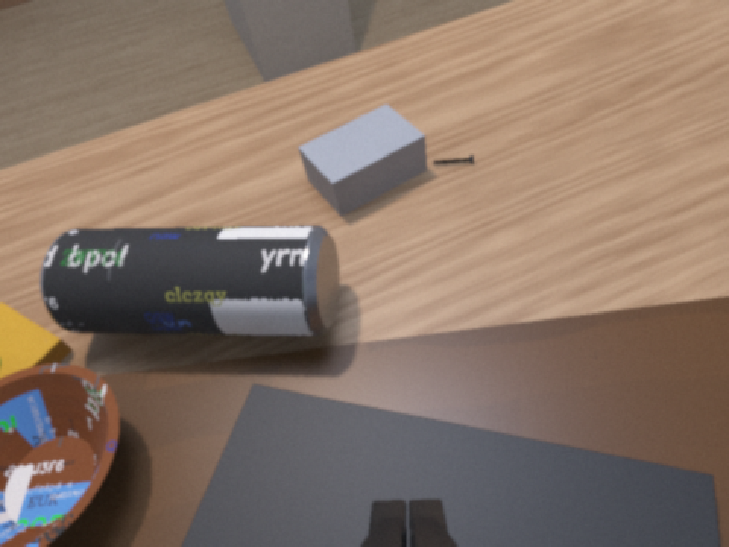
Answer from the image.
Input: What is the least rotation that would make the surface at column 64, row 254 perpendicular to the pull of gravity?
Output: About 9 deg.
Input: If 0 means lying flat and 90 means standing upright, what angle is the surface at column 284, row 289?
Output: About 45 deg.
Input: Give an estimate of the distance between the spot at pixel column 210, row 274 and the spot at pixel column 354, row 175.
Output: About 10.8 cm.
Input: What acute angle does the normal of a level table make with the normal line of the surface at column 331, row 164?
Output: About 0 deg.
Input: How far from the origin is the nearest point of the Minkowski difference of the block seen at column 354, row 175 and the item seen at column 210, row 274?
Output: About 4.3 cm.
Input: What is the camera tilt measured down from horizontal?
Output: About 51 deg.
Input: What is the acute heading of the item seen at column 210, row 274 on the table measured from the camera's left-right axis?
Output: About 6 deg.
